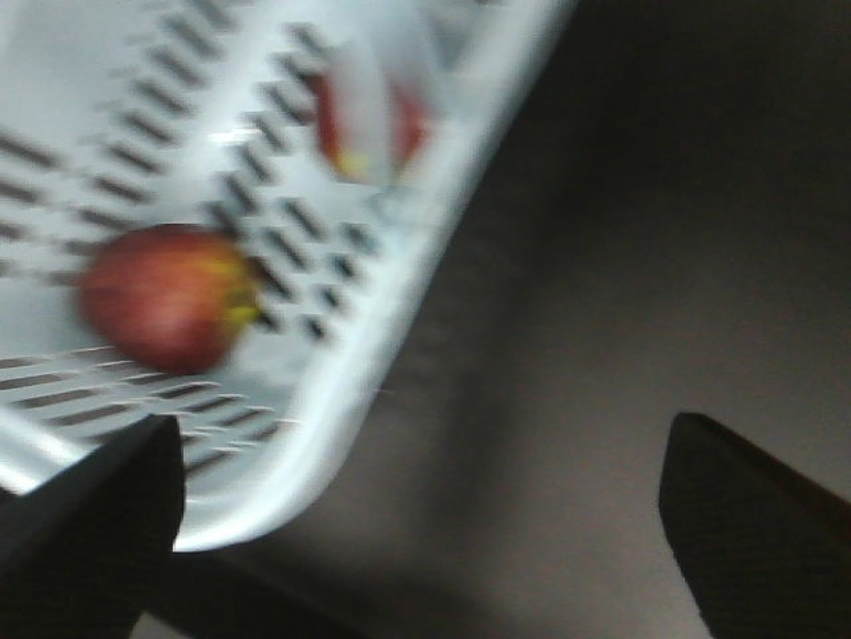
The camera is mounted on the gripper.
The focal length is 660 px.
Estimate the offset from the camera to the apple in centimetres, expressed along x right, y down, z forward. [-11.5, -0.4, 29.9]
